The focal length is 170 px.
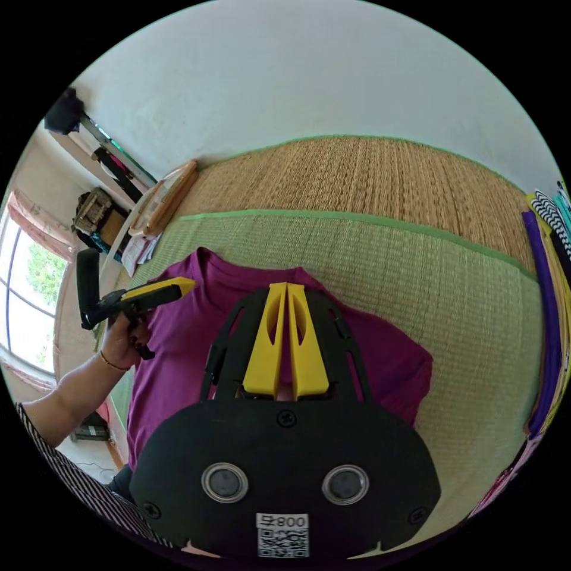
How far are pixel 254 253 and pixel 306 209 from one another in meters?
0.121

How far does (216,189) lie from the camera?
0.437 m

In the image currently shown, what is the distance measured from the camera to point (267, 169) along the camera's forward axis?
0.368 m

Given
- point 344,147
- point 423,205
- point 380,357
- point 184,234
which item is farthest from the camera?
point 184,234

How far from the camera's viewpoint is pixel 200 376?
0.809 ft

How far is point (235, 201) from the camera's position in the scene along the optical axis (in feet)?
1.203

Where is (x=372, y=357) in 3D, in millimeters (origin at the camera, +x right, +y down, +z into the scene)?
(97, 79, 167)

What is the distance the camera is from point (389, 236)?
8.13 inches

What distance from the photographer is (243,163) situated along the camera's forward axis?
435mm

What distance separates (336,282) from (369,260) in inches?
2.20

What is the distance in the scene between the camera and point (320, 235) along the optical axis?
0.247m

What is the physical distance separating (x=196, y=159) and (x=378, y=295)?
0.849 m

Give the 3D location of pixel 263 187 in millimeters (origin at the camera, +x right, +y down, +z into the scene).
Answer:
(-57, -240, 345)

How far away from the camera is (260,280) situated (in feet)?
0.833

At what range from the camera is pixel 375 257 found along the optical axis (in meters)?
0.207

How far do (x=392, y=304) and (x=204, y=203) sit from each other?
1.762 feet

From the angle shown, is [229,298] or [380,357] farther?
[229,298]

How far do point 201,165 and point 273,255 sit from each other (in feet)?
2.244

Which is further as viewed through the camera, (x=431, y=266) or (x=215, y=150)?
(x=215, y=150)

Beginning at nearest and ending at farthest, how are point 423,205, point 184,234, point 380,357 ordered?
point 380,357, point 423,205, point 184,234

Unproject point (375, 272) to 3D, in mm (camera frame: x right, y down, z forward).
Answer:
(115, -22, 201)

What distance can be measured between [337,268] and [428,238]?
0.482 ft

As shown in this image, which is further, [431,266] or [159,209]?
[159,209]
